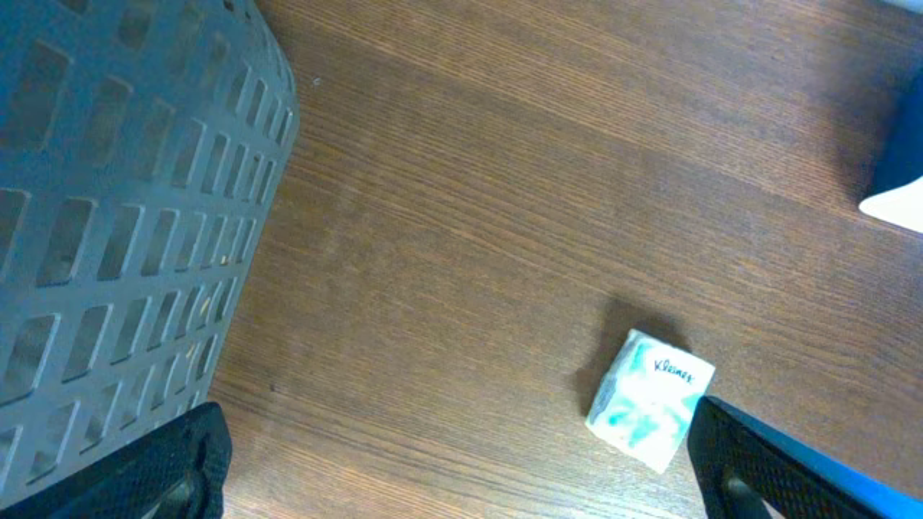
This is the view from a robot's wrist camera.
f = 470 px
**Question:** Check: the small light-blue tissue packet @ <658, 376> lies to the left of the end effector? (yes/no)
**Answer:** No.

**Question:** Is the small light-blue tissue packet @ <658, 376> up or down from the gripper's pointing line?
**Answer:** Down.

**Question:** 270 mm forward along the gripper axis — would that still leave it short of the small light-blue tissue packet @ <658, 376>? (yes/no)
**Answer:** No.

